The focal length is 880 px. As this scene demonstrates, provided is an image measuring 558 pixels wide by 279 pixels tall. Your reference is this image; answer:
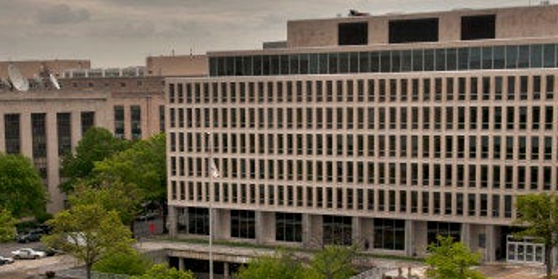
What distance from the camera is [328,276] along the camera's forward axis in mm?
75558

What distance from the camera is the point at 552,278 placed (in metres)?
64.9

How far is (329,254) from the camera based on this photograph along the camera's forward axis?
76.8 metres

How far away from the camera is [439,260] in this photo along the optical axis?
6685 centimetres

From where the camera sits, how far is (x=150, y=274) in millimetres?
64737

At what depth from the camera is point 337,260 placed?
77148 millimetres
